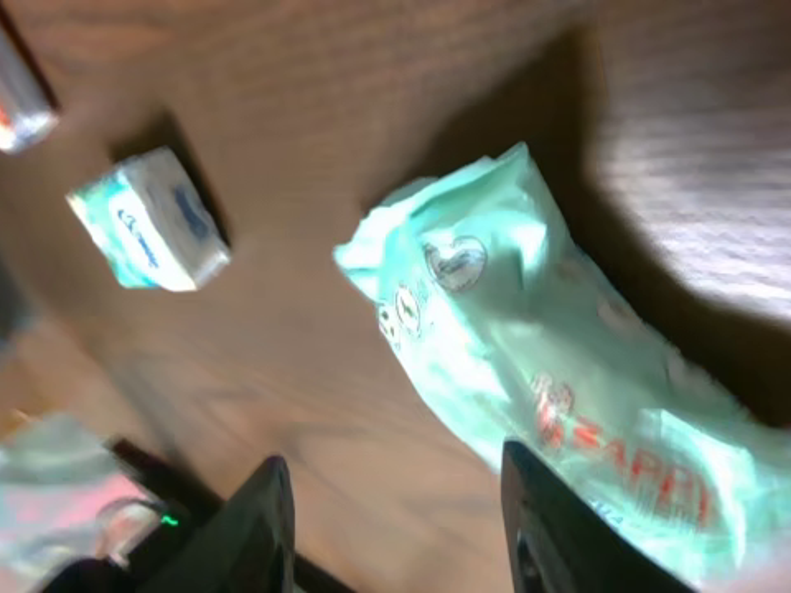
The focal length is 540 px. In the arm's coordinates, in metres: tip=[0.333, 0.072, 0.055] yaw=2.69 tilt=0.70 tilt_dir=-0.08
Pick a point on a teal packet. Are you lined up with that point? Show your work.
Teal packet: pixel (538, 363)
Going straight down, the gripper lands at: (553, 294)
Offset right in the picture ~ 0.012 m (as if seen from straight overhead; perspective puts the point's pixel left of the landing spot)
Offset up in the picture ~ 0.011 m (as if seen from straight overhead; perspective puts the point's pixel below the landing spot)
Picture right, in the arm's axes = (cos(yaw), sin(yaw)) = (cos(2.69), sin(2.69)) = (-0.900, 0.436)
Picture up, in the arm's axes = (-sin(yaw), cos(yaw)) = (-0.436, -0.900)
Move = offset right * picture right + offset up * picture up = 0.012 * (-0.900, 0.436) + 0.011 * (-0.436, -0.900) = (-0.016, -0.005) m
Target = tip + move = (0.333, 0.072) + (-0.016, -0.005) = (0.317, 0.067) m
Length of the move = sqrt((-0.016)**2 + (-0.005)**2) = 0.017 m
Lined up (within 0.02 m)? 0.017 < 0.02, so yes
